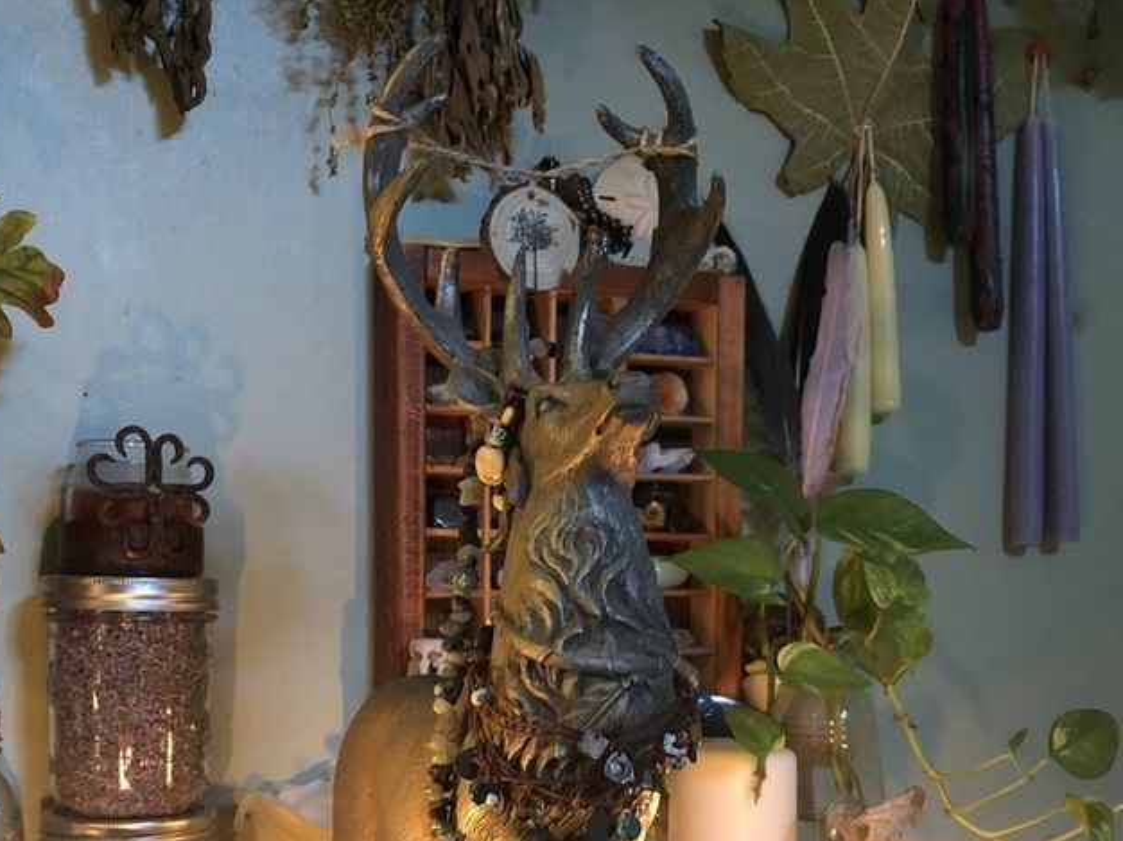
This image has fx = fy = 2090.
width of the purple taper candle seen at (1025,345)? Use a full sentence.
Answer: A gripper closing on the purple taper candle seen at (1025,345) needs an opening of about 20 mm.
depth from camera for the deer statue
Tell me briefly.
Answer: The depth of the deer statue is 637 mm.
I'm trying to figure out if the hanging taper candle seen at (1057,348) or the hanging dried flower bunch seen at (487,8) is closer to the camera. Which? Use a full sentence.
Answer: Depth-wise, of the hanging taper candle seen at (1057,348) and the hanging dried flower bunch seen at (487,8), the nearer is the hanging dried flower bunch.
